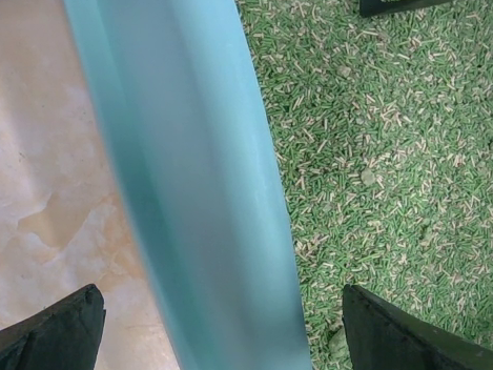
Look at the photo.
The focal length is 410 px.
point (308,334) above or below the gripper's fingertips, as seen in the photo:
Below.
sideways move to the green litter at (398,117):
112 mm to the right.
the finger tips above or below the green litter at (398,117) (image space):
Below.
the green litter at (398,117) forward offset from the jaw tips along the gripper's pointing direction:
152 mm.
